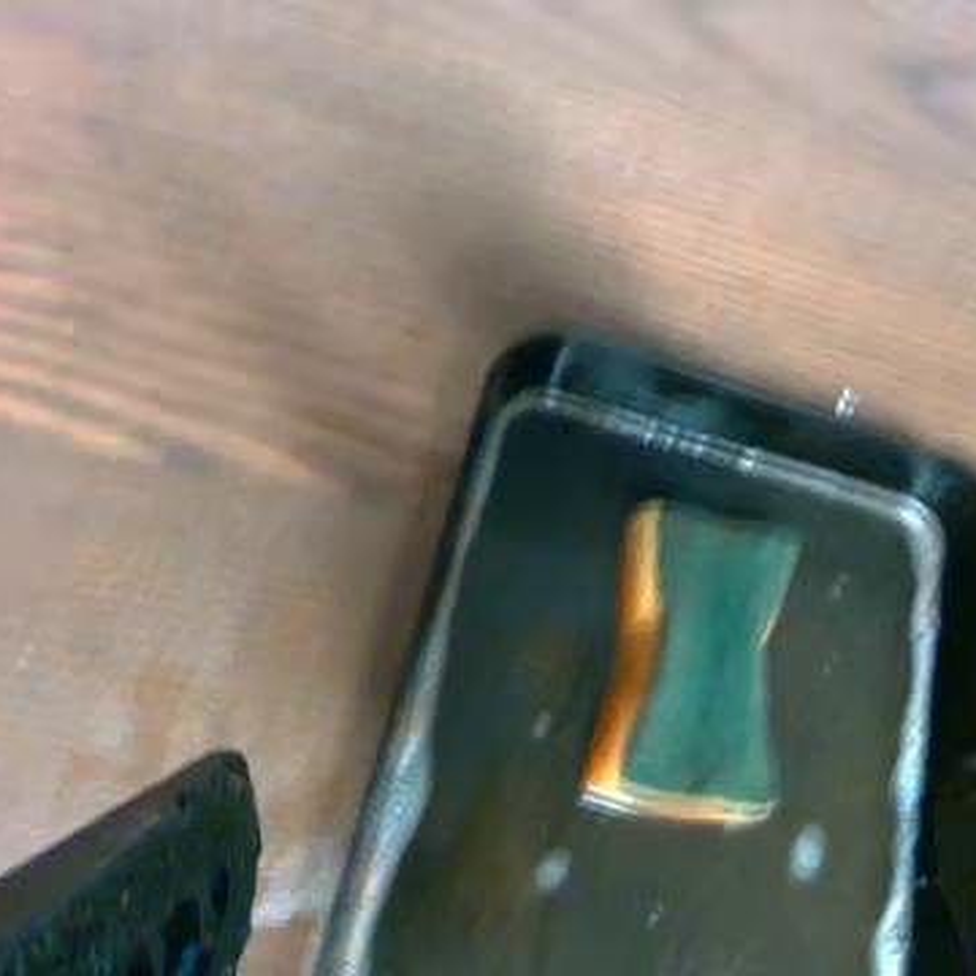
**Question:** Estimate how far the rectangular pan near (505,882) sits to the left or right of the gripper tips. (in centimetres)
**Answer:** left 2.9 cm

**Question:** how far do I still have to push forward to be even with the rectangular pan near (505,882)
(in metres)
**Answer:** 0.114 m

